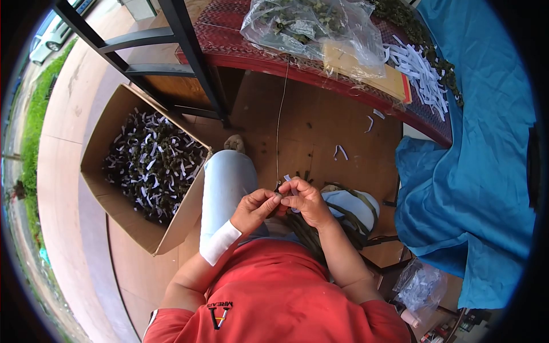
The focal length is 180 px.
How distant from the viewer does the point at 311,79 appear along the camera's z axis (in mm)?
333

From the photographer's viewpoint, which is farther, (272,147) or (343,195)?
(272,147)

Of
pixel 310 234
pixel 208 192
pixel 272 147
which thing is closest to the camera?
pixel 208 192

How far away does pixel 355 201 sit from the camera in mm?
441

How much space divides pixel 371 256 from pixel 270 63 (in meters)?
1.25

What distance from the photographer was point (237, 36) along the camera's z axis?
11.59 inches

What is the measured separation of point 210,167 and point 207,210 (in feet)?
0.34

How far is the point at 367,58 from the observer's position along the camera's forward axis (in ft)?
0.87

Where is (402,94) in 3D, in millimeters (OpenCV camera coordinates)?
(316, -176, 314)

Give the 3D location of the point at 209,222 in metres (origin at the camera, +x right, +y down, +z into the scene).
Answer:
(-0.153, 0.133, 0.398)

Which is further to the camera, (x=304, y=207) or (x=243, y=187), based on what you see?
(x=243, y=187)

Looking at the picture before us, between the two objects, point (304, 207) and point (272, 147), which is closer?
point (304, 207)

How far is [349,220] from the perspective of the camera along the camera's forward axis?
1.355ft

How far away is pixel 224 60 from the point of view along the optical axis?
0.31 m

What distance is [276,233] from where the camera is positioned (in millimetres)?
572

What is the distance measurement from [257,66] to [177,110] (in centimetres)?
56.4

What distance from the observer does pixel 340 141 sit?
852 millimetres

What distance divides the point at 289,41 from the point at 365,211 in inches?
17.50

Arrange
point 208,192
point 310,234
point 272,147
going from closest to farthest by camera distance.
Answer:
1. point 208,192
2. point 310,234
3. point 272,147

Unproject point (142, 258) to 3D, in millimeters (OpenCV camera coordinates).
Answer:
(-724, 507, 692)

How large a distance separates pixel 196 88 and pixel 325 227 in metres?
0.52

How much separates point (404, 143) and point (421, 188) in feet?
0.79

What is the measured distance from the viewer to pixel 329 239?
333mm
